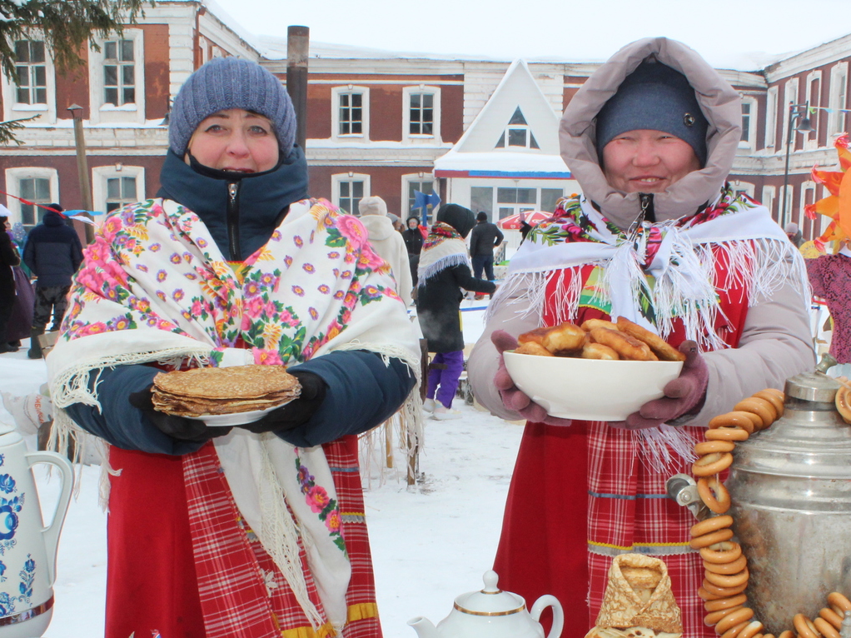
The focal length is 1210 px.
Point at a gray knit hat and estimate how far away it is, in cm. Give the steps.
Position in the image: (228, 95)
Edge pixels: (172, 102), (291, 100)
Size in pixels = √((291 − 172)² + (102 − 100)²) = 119 px
Real size ≈ 19.1 cm
Depth = focal length × real size / size in pixels = 1210 × 19.1 / 119 = 194.2 cm
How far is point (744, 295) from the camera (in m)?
1.974
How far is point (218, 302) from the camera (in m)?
2.001
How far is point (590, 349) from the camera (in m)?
1.573
